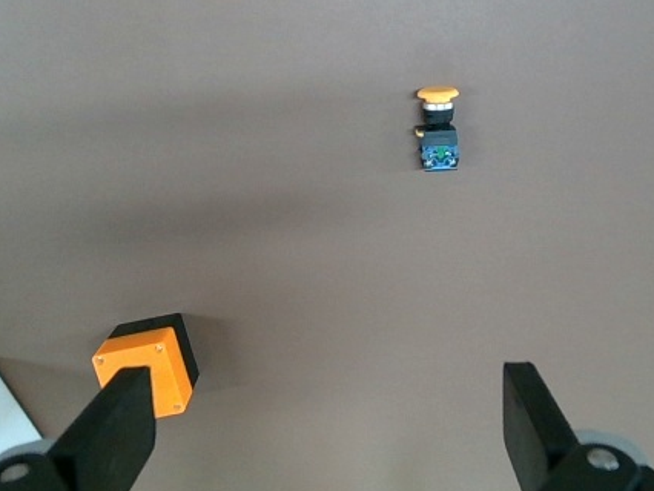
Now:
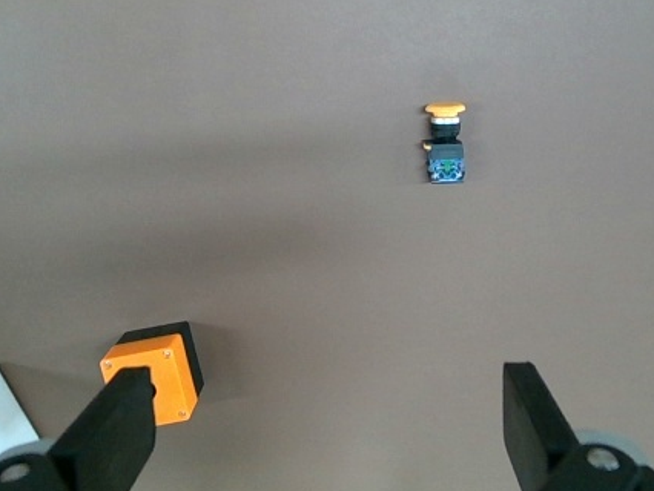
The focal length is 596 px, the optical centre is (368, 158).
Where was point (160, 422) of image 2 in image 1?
[157, 418]
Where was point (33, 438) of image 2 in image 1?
[32, 434]
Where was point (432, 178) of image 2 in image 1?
[424, 166]
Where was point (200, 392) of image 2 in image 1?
[195, 383]
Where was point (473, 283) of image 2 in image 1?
[468, 269]
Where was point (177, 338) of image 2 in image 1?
[169, 331]
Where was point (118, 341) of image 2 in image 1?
[111, 335]
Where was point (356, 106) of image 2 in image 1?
[346, 92]
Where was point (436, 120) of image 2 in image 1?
[429, 106]
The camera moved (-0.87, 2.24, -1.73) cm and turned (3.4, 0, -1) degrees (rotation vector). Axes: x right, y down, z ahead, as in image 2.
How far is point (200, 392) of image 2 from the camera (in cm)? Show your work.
Same point in image 1: (195, 383)
Lens distortion: small
Without the rotation = (195, 383) rotated by (-3.4, 0, 1) degrees = (186, 421)
Shift in y = 421 - 392 = 29 px
Pixels from centre = 421 - 158 = 263 px
Depth = (focal length · move down - pixels from centre · move ahead) / shift = (596 · 2.24 - 263 · (-1.73)) / 29 = (1335.04 - (-454.99)) / 29 = 1790.03 / 29 = 61.7 cm
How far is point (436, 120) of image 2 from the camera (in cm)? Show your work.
Same point in image 1: (429, 106)
Lens distortion: small
Without the rotation = (429, 106) rotated by (-3.4, 0, 1) degrees = (429, 143)
Shift in y = 143 - 120 = 23 px
Pixels from centre = 143 - 158 = -15 px
Depth = (focal length · move down - pixels from centre · move ahead) / shift = (596 · 2.24 - (-15) · (-1.73)) / 23 = (1335.04 - 25.95) / 23 = 1309.09 / 23 = 56.9 cm
